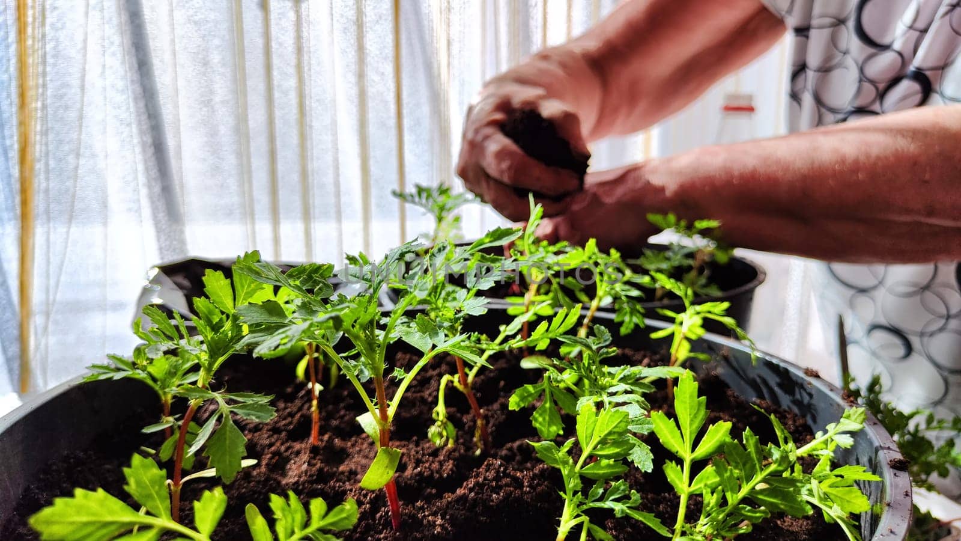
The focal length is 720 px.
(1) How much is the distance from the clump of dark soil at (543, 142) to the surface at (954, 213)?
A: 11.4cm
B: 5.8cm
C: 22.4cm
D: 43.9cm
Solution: C
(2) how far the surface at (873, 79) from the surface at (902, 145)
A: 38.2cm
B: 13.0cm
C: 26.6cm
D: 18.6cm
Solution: D
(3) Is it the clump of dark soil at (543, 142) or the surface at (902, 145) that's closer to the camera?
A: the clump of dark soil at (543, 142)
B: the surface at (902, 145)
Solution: B
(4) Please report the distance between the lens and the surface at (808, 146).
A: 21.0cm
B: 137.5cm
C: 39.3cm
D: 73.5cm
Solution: C
